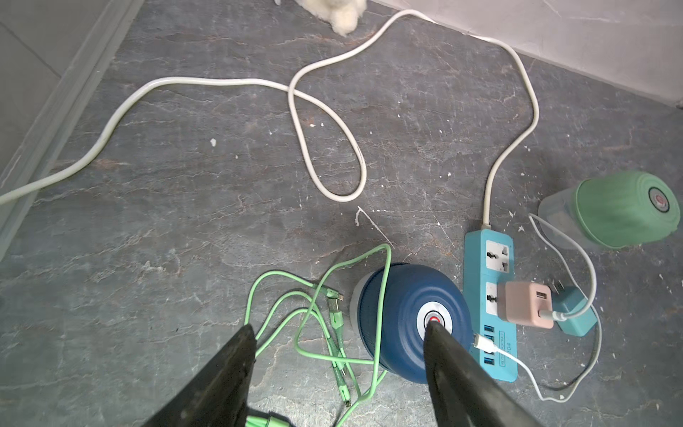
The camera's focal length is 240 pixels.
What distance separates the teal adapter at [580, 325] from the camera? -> It's roughly 30.1 cm from the lens.
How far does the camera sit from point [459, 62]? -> Somewhere near 43.2 cm.
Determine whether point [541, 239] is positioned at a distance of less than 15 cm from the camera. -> No.
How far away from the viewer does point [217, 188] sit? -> The depth is 28.5 cm.
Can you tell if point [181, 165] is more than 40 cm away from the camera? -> No.
